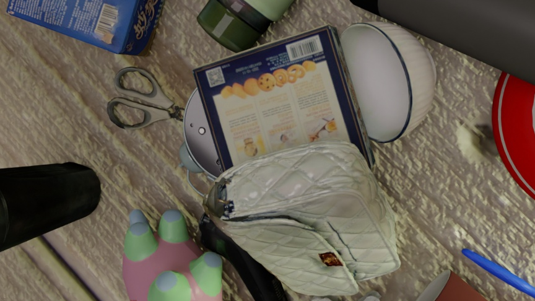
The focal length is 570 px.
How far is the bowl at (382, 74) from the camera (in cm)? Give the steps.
Endpoints: (369, 21), (403, 136)
Real size ≈ 11.7 cm
Size in the image = √((403 − 369)² + (136 − 21)²) = 120 px
Depth = focal length × real size / size in the image = 570 × 11.7 / 120 = 55.6 cm
